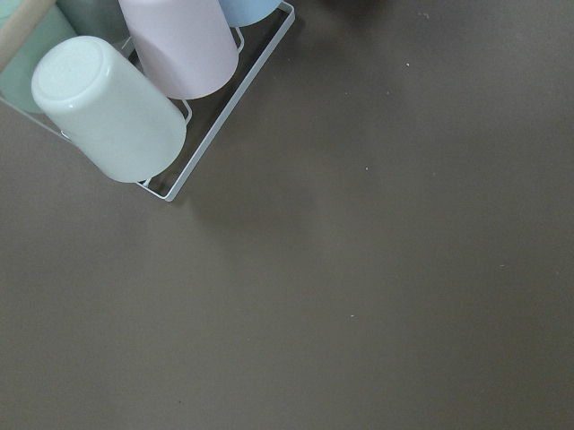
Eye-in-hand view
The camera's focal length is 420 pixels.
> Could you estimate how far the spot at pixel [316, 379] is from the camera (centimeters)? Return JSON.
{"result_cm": 35.6}
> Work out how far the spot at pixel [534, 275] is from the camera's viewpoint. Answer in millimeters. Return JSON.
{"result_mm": 353}
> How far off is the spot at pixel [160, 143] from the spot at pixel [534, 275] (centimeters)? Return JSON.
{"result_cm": 32.1}
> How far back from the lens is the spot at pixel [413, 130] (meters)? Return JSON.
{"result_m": 0.386}
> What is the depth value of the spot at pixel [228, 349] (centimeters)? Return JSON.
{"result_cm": 36.7}
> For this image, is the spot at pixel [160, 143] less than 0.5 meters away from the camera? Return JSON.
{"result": true}
